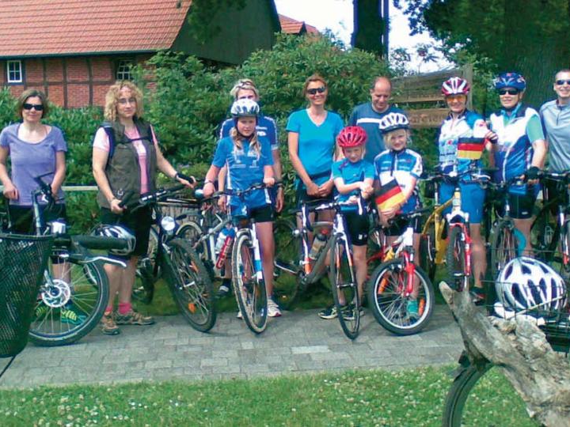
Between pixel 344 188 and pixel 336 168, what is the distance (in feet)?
0.68

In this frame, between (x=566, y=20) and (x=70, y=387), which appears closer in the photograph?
(x=70, y=387)

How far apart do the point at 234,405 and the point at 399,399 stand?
955mm

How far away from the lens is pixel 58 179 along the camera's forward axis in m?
6.83

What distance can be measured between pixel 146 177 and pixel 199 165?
194 centimetres

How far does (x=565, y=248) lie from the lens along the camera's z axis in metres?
6.61

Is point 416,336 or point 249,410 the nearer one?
point 249,410

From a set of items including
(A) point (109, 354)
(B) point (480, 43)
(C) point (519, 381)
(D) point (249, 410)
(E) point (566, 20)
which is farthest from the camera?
(B) point (480, 43)

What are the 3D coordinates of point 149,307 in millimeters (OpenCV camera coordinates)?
(-1203, 831, 7737)

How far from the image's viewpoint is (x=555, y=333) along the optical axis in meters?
3.44

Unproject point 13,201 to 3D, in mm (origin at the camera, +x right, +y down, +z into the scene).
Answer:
(-2133, -96, 6855)

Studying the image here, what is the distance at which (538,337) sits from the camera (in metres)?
2.82

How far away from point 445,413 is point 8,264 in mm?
1831

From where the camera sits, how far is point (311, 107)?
7386mm

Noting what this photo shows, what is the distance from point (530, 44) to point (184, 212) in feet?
30.8

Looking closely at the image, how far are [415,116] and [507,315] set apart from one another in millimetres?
5473

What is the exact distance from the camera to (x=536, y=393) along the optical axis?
265 centimetres

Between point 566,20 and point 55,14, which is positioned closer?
point 566,20

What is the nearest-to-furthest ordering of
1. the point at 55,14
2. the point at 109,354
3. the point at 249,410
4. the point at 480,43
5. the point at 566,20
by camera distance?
1. the point at 249,410
2. the point at 109,354
3. the point at 566,20
4. the point at 480,43
5. the point at 55,14

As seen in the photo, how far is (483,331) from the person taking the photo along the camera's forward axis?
2.92 metres

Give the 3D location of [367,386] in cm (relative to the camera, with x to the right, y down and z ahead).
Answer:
(50, 106, 532)

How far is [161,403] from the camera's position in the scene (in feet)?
16.5

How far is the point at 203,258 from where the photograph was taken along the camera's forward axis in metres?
7.25
